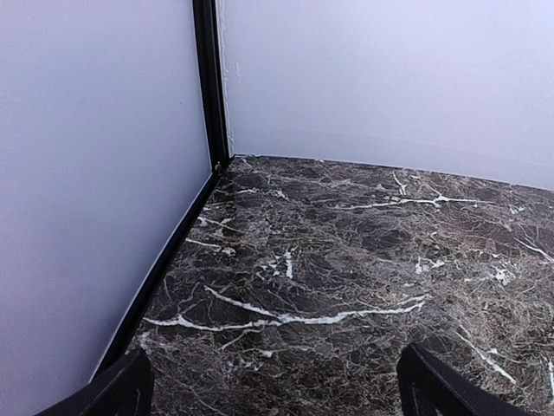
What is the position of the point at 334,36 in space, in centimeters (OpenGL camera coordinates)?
(10.5, 27.7, -41.7)

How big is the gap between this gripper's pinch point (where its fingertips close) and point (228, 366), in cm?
15.9

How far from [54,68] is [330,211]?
0.355 meters

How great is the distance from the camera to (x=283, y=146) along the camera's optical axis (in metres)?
0.547

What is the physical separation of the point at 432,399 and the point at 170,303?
0.260 meters

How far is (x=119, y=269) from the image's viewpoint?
297 millimetres

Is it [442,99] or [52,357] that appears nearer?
[52,357]

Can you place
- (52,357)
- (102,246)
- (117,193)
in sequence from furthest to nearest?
1. (117,193)
2. (102,246)
3. (52,357)

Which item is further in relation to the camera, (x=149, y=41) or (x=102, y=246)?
(x=149, y=41)

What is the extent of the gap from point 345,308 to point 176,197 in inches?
11.40

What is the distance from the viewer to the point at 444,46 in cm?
37.9

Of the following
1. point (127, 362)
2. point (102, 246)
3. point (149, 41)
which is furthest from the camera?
point (149, 41)

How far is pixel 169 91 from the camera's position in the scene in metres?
0.382

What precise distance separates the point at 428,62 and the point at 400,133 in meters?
0.138

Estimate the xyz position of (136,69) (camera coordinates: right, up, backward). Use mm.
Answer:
(-158, 165, -301)

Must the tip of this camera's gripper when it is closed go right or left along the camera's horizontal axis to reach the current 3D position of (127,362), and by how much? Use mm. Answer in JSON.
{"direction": "left", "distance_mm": 50}

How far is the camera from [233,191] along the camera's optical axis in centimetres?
43.9

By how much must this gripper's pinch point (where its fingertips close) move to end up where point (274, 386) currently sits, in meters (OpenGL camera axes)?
(0.002, -0.089, -0.118)

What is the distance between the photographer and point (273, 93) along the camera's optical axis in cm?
49.3

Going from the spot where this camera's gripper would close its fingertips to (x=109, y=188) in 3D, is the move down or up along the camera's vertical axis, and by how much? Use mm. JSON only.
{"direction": "up", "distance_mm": 76}

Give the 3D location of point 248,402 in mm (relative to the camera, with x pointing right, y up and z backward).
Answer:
(-5, -49, -64)

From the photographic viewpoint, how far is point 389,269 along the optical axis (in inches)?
12.01

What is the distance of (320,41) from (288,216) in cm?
29.0

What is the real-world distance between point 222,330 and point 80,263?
14.8 centimetres

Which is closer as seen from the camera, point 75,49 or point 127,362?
point 127,362

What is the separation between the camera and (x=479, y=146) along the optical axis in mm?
457

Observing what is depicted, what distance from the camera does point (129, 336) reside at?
260mm
